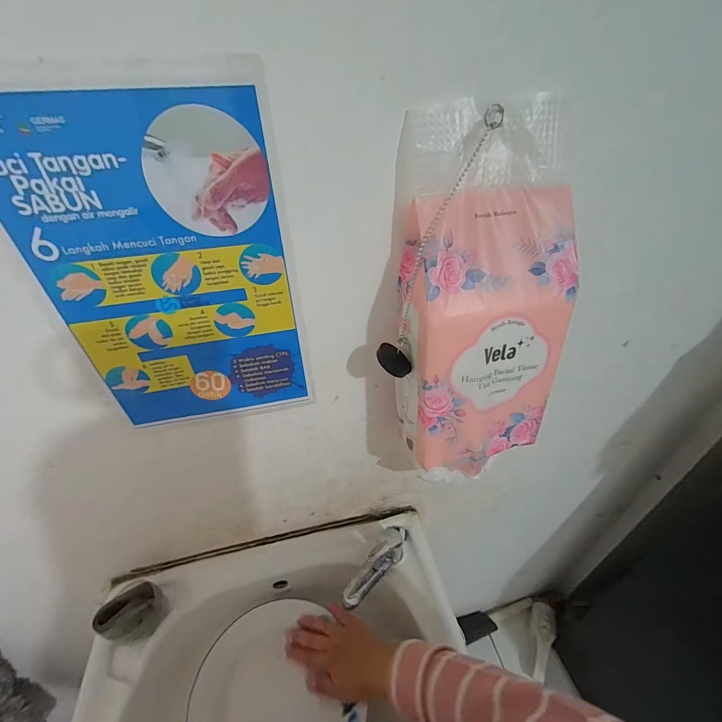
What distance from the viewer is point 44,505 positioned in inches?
16.22

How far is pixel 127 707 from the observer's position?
17.98 inches

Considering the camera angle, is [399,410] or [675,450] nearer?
[399,410]

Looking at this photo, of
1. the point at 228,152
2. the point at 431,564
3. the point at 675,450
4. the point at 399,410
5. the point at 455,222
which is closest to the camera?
the point at 228,152

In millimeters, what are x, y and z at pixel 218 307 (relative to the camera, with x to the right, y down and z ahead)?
(-131, -49, 316)

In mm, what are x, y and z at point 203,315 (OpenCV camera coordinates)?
(-145, -42, 317)

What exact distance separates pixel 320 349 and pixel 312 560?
41.9 cm

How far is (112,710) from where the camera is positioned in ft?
1.474

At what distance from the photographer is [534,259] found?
0.985 ft

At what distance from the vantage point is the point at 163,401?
36.3 cm

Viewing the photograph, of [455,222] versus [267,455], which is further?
[267,455]

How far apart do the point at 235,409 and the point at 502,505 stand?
38.07 inches

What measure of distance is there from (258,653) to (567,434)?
2.474 ft

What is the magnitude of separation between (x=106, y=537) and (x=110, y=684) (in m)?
0.188

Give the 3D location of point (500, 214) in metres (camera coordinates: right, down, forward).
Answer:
(0.118, -0.124, 0.291)

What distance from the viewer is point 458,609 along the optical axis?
1202 mm

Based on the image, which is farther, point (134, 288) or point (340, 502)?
point (340, 502)

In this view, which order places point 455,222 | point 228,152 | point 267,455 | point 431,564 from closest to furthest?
point 228,152 < point 455,222 < point 267,455 < point 431,564

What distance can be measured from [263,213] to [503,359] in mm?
246

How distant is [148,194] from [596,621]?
160.3 centimetres

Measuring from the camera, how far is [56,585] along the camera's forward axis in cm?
52.2

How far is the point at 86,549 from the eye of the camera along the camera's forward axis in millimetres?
486

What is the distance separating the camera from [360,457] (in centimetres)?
50.1
